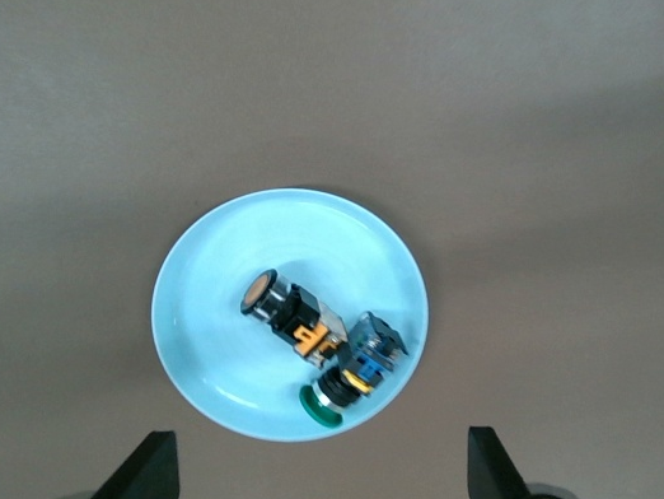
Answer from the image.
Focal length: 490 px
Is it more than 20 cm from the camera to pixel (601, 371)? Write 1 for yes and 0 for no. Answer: 1
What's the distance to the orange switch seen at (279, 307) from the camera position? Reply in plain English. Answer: The orange switch seen at (279, 307) has a depth from the camera of 30.8 cm.
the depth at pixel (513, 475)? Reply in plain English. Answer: The estimated depth of pixel (513, 475) from the camera is 11.7 cm.
